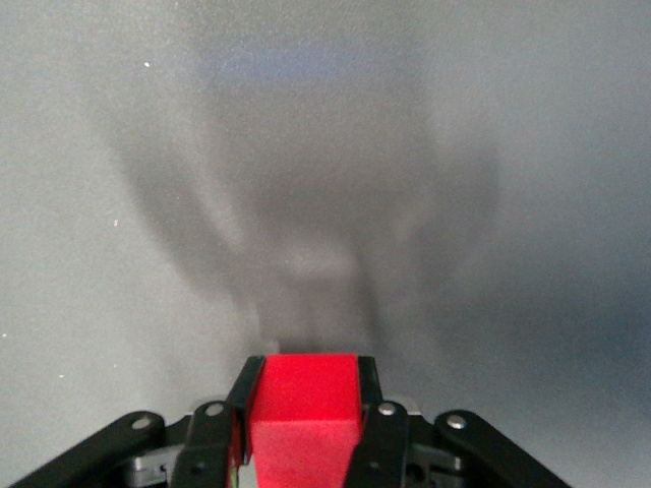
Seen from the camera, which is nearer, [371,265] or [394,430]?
[394,430]

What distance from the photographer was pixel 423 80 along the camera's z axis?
0.143 metres

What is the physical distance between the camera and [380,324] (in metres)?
0.176

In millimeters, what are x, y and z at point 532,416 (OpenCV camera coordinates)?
(106, 89, 202)

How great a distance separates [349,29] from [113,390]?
181 mm

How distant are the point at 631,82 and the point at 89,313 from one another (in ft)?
0.772

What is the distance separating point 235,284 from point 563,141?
0.474ft

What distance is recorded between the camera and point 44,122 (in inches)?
5.44

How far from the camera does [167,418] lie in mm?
185

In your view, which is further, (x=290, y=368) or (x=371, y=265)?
(x=371, y=265)

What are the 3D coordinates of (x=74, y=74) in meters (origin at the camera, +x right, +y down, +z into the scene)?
(-0.087, -0.059, 0.134)

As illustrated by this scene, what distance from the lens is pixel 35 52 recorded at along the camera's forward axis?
0.131m

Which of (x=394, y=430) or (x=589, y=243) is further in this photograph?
(x=589, y=243)

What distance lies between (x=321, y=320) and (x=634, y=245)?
14.3 centimetres

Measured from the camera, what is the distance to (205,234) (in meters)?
0.156

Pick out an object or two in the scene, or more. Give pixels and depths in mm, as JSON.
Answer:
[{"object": "red cube", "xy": [303, 417], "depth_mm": 120}]

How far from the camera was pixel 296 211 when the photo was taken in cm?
15.6

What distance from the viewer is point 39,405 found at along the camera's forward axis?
177mm
